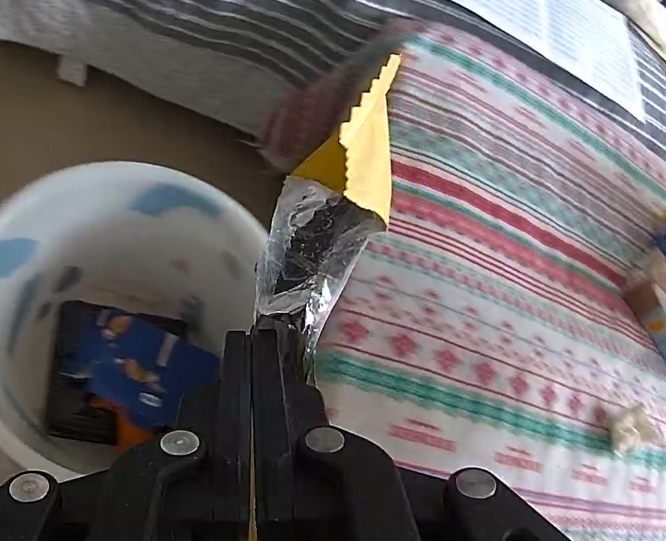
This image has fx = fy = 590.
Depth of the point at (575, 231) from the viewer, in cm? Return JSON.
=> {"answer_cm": 37.9}
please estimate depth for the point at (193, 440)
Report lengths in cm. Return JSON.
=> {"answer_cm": 7.2}
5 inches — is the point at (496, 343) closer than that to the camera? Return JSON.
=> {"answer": false}
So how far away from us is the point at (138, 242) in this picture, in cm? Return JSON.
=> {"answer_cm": 31.7}
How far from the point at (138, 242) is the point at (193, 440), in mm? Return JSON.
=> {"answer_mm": 272}
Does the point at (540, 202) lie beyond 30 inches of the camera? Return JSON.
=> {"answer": false}
